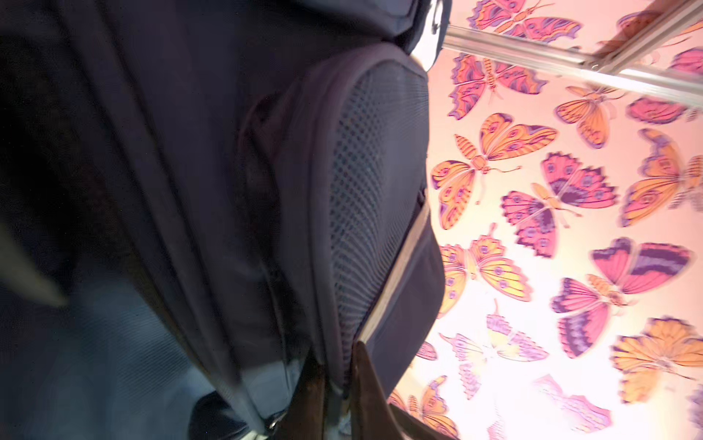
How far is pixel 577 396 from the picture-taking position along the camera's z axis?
58.8cm

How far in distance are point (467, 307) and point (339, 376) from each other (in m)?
0.695

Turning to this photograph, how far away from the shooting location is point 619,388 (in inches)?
22.27

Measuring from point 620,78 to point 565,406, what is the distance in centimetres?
71.6

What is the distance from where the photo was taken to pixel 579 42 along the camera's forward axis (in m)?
0.531

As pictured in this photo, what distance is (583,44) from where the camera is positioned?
53.0cm

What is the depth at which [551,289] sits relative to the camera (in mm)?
599

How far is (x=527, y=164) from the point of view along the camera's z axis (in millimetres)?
609

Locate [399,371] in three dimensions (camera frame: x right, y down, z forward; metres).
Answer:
(0.039, 0.092, 0.154)

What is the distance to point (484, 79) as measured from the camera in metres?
0.634

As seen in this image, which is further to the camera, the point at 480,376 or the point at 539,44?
the point at 480,376

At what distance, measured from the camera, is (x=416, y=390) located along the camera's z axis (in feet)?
2.262

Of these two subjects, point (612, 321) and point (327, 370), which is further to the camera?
point (612, 321)

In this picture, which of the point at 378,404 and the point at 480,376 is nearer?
the point at 378,404

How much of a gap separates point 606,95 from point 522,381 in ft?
2.189

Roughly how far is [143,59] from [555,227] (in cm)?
78.9

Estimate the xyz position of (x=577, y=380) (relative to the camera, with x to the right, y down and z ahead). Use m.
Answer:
(0.573, 0.368, 0.587)

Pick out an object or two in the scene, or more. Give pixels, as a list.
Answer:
- mesh pocket (365, 183)
